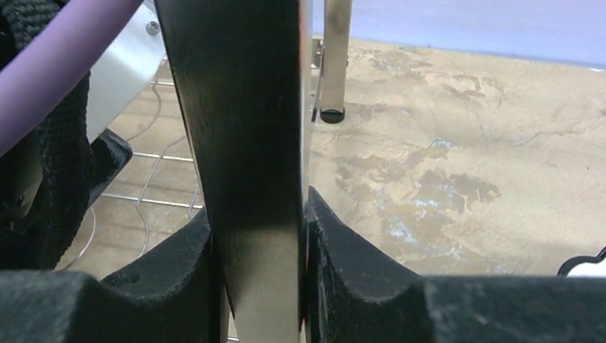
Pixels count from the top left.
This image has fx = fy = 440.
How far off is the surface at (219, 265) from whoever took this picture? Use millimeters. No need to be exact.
98 millimeters
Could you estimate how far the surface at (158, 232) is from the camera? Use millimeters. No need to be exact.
335 millimeters
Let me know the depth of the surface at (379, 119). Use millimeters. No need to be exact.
409 millimeters
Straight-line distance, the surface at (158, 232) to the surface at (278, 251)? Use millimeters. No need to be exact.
264 millimeters
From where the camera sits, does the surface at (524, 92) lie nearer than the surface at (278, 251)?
No
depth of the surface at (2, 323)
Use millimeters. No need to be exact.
31 millimeters
